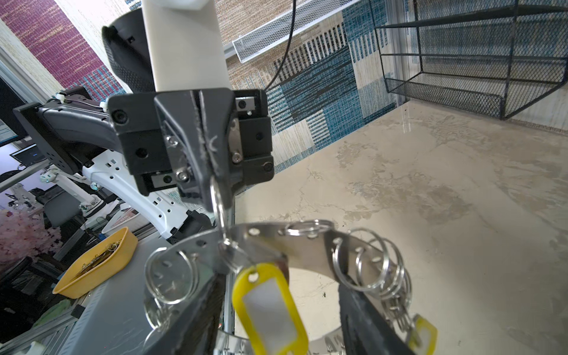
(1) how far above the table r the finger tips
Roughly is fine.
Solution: 27 centimeters
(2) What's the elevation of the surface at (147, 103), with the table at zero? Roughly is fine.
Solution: 36 centimeters
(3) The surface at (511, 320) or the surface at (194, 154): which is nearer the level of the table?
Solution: the surface at (511, 320)
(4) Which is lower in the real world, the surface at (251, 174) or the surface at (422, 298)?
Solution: the surface at (422, 298)
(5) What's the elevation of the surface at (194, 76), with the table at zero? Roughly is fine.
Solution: 36 centimeters
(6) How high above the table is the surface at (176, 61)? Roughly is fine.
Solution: 37 centimeters
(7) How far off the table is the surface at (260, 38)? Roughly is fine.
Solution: 37 centimeters
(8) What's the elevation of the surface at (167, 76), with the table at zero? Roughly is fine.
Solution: 36 centimeters
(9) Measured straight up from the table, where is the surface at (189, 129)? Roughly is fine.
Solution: 34 centimeters
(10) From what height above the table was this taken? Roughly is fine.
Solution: 35 centimeters
